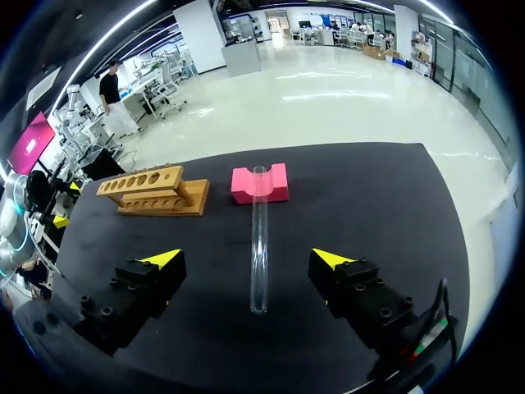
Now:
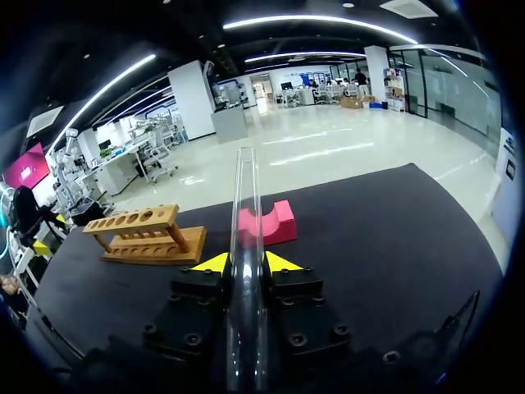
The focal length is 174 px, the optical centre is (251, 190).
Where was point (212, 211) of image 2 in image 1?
[217, 161]
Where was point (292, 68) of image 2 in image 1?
[312, 8]
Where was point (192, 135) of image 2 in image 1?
[201, 69]
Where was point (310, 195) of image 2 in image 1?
[310, 155]
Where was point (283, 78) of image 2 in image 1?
[301, 16]
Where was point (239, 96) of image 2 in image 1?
[252, 30]
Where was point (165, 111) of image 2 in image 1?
[172, 46]
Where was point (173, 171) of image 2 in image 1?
[182, 106]
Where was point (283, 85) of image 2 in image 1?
[301, 23]
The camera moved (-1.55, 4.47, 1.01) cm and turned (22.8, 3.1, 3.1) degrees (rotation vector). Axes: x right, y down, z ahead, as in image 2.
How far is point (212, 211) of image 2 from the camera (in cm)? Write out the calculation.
Same point in image 1: (217, 161)
Lens distortion: small
With the camera's turn undone = (217, 161) rotated by (-22.8, -3.1, -3.1) degrees = (207, 234)
Parallax in y = 234 − 211 = 23 px
Pixels from centre = 234 − 190 = 44 px
Depth = (focal length × move down − pixels from centre × move ahead) ÷ parallax = (174 × 4.47 − 44 × 1.01) ÷ 23 = (777.78 − 44.44) ÷ 23 = 733.34 ÷ 23 = 31.9 cm
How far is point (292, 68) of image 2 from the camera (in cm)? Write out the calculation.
Same point in image 1: (312, 8)
Lens distortion: too large to triangulate
Depth by eye ≈ 509.7 cm
